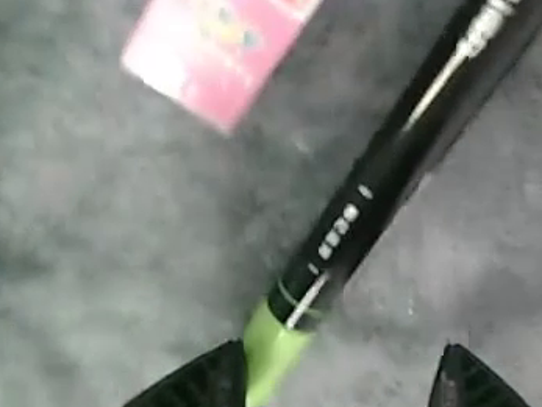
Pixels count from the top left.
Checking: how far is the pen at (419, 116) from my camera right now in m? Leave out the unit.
0.096
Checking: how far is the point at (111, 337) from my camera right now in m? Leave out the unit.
0.126
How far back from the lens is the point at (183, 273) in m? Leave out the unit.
0.119
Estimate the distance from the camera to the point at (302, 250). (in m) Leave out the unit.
0.110
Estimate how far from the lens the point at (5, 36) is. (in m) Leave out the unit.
0.103
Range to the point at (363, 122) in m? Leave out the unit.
0.106
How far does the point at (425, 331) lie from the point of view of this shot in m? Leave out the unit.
0.121
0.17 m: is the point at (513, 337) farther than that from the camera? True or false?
False.
